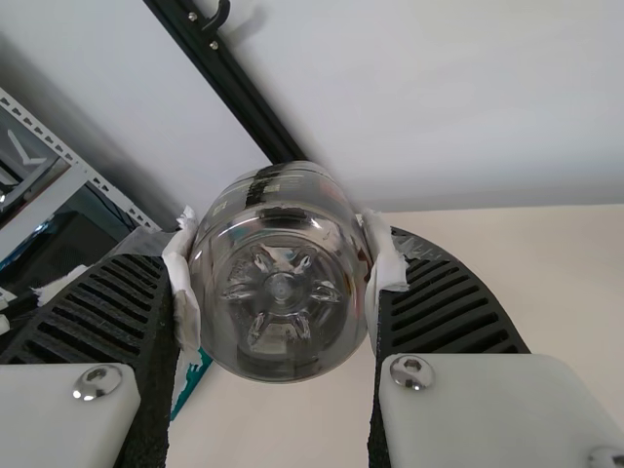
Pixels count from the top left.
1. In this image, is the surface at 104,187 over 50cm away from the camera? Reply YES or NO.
YES
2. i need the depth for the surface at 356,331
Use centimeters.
approximately 11.4cm
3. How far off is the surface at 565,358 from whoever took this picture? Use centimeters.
approximately 32.2cm
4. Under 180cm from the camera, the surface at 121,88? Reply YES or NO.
YES
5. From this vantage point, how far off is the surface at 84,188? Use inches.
approximately 43.2in
